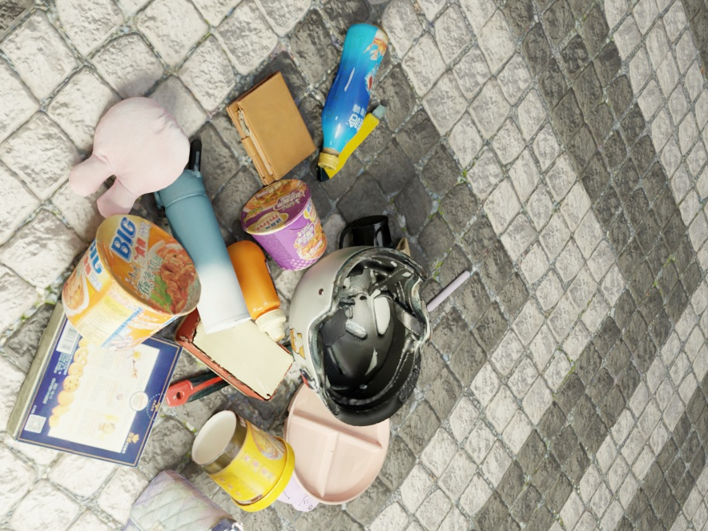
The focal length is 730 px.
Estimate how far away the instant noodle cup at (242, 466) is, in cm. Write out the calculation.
Edges: (208, 419), (281, 493)
Physical size across the view ≈ 15.3 cm
Size in the image = √((281 - 208)² + (493 - 419)²) = 104 px
Distance from the camera = focal length · physical size / size in the image = 730 · 15.3 / 104 = 107.4 cm
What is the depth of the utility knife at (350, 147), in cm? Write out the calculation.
Edges: (385, 107), (318, 179)
Physical size across the view ≈ 15.6 cm
Size in the image = √((385 - 318)² + (179 - 107)²) = 98 px
Distance from the camera = focal length · physical size / size in the image = 730 · 15.6 / 98 = 116.2 cm
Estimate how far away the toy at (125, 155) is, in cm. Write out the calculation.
Edges: (159, 103), (80, 195)
Physical size across the view ≈ 15.4 cm
Size in the image = √((159 - 80)² + (195 - 103)²) = 121 px
Distance from the camera = focal length · physical size / size in the image = 730 · 15.4 / 121 = 92.9 cm
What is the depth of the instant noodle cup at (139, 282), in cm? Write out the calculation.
Edges: (164, 231), (96, 345)
Physical size across the view ≈ 16.5 cm
Size in the image = √((164 - 96)² + (345 - 231)²) = 133 px
Distance from the camera = focal length · physical size / size in the image = 730 · 16.5 / 133 = 90.6 cm
